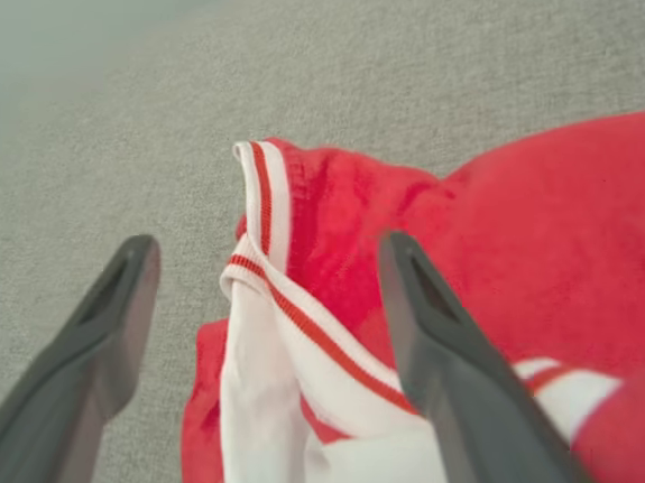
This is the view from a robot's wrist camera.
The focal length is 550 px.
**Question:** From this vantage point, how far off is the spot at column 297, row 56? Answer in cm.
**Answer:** 30 cm.

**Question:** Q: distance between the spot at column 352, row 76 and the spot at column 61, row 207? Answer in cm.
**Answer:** 19 cm.

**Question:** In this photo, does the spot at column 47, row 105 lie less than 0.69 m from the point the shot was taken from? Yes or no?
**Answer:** Yes.

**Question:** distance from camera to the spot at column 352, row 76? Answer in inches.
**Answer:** 10 in.

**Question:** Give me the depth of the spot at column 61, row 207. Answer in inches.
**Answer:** 12 in.

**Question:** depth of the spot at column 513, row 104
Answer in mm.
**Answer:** 211 mm.

